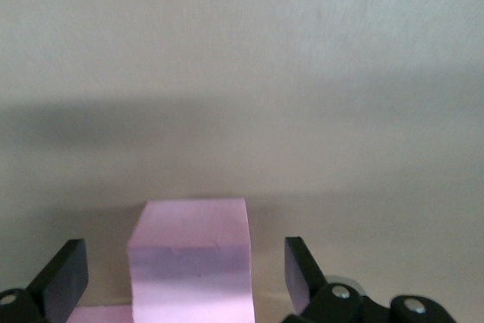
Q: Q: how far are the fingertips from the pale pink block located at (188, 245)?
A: Around 0.3 cm
